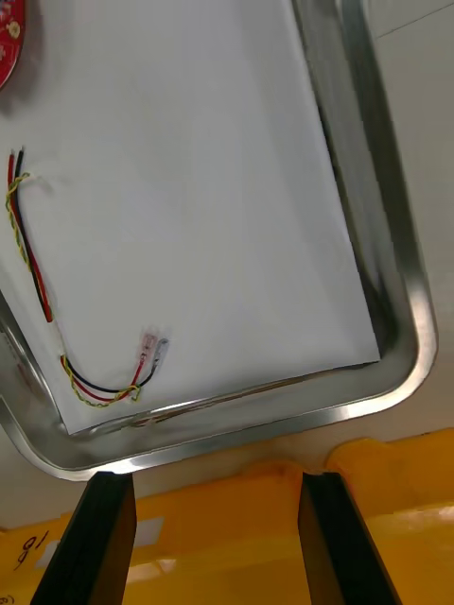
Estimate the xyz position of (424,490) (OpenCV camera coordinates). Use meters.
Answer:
(0.110, 0.100, 0.197)

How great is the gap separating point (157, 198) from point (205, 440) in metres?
0.14

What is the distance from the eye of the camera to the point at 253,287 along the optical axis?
21.7 cm

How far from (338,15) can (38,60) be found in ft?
0.48

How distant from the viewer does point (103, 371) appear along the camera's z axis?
245 mm

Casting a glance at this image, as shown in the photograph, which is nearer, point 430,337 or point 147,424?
point 430,337

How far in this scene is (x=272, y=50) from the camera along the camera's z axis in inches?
7.07

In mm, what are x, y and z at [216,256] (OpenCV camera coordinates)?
(-2, -26, 214)

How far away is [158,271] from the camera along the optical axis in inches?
8.67

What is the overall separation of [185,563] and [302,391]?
0.12m

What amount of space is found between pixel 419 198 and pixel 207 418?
0.17 metres

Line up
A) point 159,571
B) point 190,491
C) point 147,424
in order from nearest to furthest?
point 159,571
point 147,424
point 190,491

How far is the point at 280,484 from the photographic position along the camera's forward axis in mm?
242

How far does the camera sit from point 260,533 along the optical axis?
0.20m

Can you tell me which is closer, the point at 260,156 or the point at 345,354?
the point at 260,156

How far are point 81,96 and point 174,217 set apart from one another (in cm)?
7.8

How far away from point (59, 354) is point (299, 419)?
158 millimetres

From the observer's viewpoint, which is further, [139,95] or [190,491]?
[190,491]

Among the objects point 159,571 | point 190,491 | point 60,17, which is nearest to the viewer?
point 60,17

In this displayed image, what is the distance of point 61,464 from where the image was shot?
0.24m

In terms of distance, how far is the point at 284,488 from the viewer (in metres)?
0.24

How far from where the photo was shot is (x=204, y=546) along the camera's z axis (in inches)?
8.11

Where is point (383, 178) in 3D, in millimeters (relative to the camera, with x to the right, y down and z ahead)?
(74, -56, 167)
